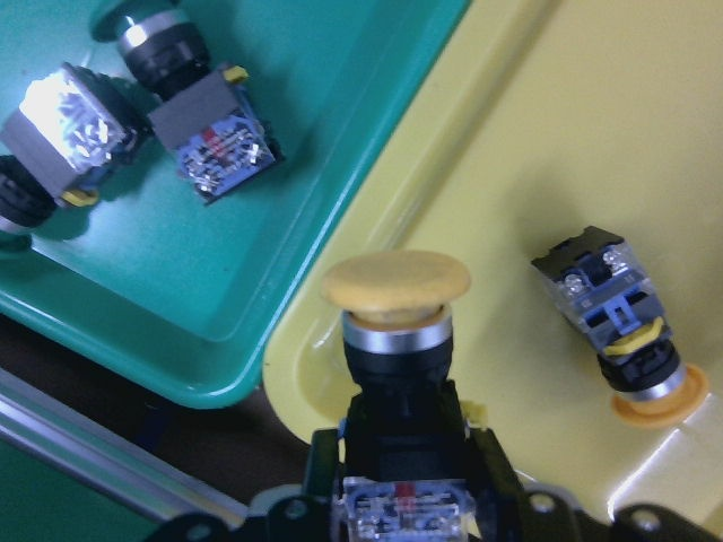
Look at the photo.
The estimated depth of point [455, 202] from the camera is 21.5 cm.
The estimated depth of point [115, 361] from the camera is 21.2 cm.
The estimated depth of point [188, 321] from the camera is 23.1 cm.
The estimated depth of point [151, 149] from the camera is 21.7 cm.
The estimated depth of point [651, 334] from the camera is 19.0 cm.
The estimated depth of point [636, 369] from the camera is 19.5 cm.
